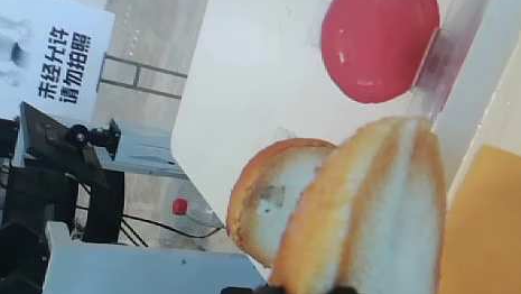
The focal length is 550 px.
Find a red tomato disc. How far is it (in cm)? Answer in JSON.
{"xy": [382, 20], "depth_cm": 31.4}
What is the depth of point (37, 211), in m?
2.569
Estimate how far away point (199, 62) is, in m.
0.682
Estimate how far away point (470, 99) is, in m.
0.313
